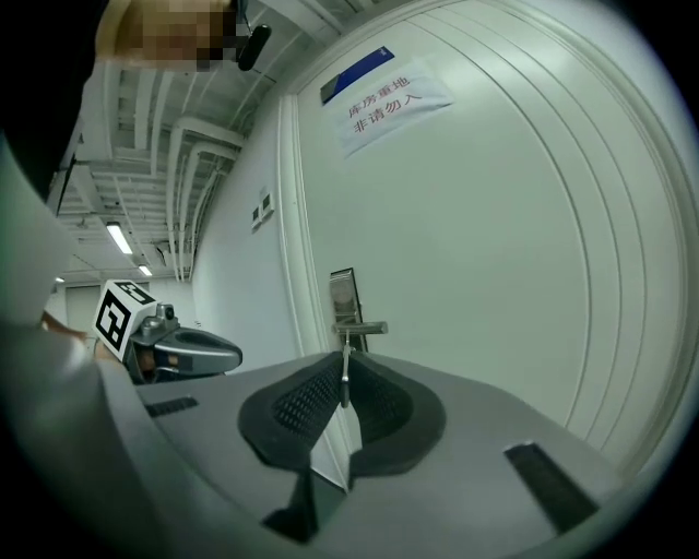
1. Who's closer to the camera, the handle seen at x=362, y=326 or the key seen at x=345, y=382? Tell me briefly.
The key is the nearer one.
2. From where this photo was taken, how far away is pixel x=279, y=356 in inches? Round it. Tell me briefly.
The depth is 24in.
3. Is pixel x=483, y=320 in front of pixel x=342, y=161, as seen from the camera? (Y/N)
Y
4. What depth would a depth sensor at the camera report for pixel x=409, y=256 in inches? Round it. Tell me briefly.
I'd say 12in.
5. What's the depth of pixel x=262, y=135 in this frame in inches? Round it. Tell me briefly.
Close to 27in.
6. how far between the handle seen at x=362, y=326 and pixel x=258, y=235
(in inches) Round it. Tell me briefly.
Looks like 25in.
